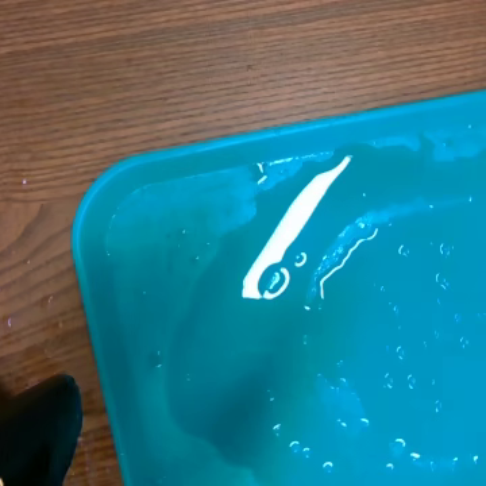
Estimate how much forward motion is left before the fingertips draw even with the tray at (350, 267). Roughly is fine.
Around 167 millimeters to go.
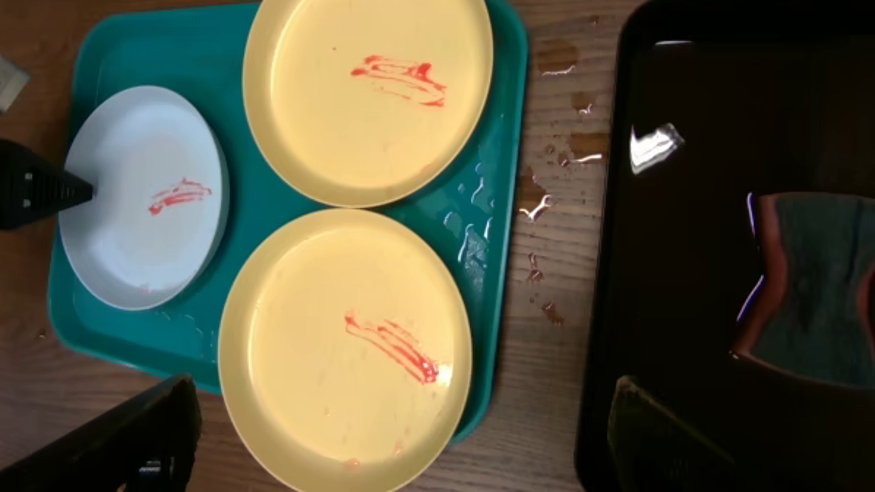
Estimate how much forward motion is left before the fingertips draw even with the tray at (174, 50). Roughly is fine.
Around 366 millimeters to go.
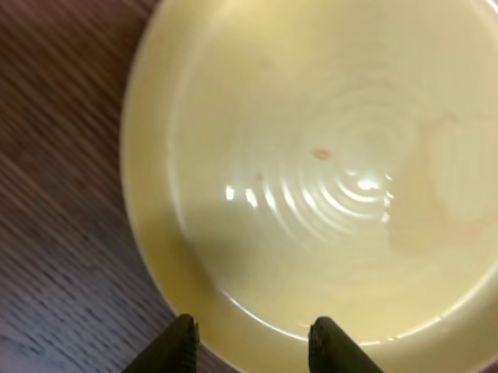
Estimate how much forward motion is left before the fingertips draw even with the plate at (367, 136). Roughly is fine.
Around 75 millimeters to go.
